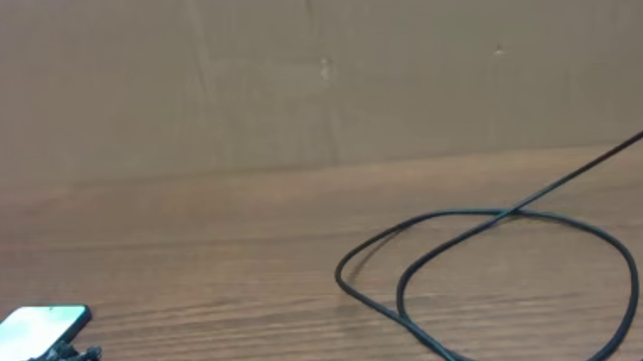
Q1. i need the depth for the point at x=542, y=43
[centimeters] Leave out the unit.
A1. 55.1

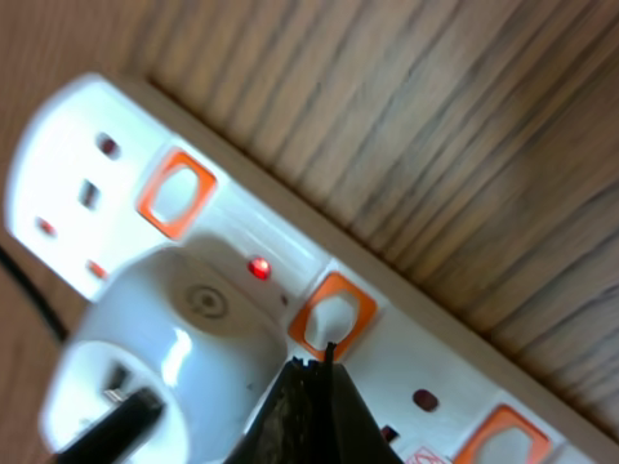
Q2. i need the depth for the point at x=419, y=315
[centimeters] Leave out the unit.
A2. 10.9

